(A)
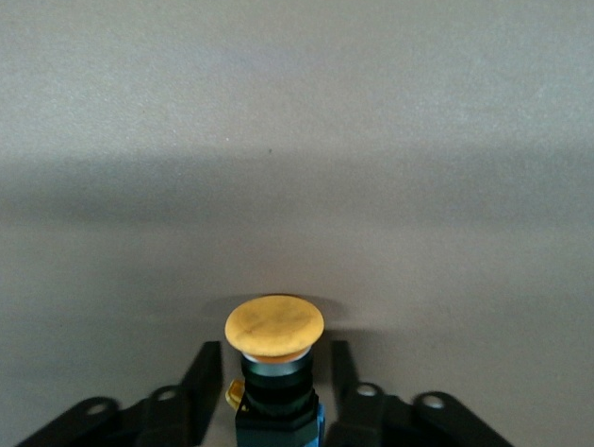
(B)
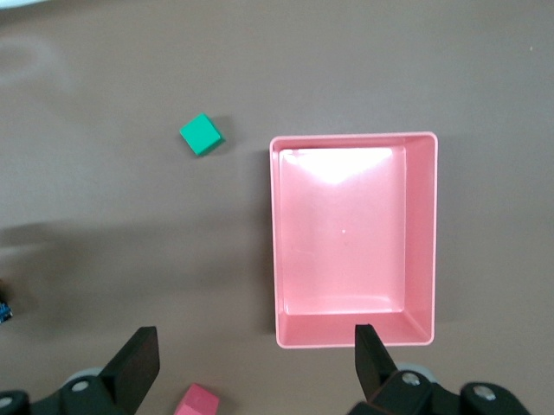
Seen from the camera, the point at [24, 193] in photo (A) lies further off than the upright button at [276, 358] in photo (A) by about 2.8 cm.
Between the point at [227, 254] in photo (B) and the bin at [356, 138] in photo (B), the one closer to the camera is the bin at [356, 138] in photo (B).
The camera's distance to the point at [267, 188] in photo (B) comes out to 59.5 cm.
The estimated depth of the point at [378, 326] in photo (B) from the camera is 57.0 cm.
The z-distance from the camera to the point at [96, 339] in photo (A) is 17.9 cm.
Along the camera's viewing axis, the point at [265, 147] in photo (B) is 58.7 cm out.
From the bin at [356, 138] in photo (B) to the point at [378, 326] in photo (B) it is 31.9 cm.
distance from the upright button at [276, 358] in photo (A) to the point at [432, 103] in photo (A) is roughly 11.5 cm
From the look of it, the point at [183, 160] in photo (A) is 15.2 cm from the camera.
